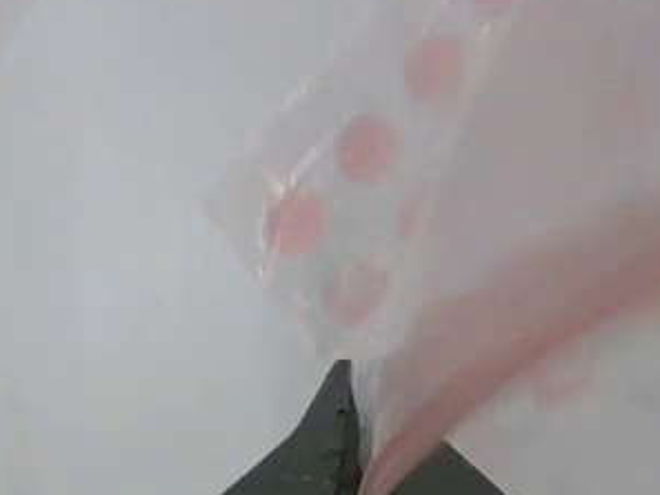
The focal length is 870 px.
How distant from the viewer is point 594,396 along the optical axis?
274 mm

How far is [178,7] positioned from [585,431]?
0.817ft

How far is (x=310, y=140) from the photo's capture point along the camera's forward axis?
349mm

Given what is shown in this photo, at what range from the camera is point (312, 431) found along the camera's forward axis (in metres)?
0.112

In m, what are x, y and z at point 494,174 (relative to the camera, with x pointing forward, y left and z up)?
(0.311, -0.057, 0.026)

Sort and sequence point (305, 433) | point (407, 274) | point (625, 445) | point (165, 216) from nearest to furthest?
point (305, 433) → point (625, 445) → point (407, 274) → point (165, 216)

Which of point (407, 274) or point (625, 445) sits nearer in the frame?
point (625, 445)

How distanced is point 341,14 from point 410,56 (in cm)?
3.6

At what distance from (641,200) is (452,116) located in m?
0.078

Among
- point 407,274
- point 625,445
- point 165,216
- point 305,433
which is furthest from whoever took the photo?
point 165,216

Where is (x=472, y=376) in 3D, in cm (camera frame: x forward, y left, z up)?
(28.4, -4.6, -4.1)

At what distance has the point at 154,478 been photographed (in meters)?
0.349

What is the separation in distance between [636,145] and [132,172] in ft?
0.687

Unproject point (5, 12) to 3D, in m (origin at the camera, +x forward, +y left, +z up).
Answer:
(0.447, 0.158, 0.115)

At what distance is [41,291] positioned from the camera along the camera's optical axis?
39.9 cm

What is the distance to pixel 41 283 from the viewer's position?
40.0 cm

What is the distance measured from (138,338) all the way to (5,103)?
0.481 feet

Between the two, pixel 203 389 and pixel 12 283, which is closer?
pixel 203 389

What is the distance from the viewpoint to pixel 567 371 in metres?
0.279

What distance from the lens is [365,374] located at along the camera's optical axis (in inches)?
12.11

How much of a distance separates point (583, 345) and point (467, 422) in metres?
0.045

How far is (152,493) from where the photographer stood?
1.141 feet

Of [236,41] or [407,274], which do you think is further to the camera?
[236,41]
